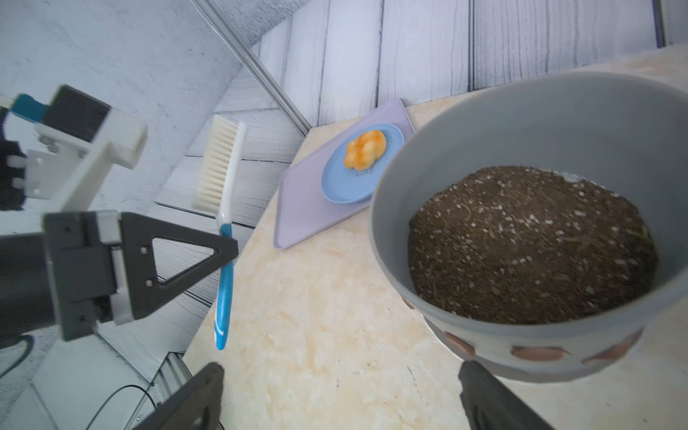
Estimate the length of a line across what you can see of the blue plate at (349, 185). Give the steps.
Actual size ≈ 19.1 cm
Edges: (334, 202), (383, 123)
Size in pixels = √((383 - 334)² + (202 - 123)²) = 93 px
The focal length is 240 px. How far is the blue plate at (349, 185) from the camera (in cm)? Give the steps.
Depth = focal length · actual size / size in pixels = 240 · 19.1 / 93 = 49.3 cm
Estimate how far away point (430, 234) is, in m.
0.26
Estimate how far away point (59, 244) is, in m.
0.13
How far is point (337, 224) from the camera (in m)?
0.48
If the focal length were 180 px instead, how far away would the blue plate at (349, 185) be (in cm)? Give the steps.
Depth = focal length · actual size / size in pixels = 180 · 19.1 / 93 = 37.0 cm
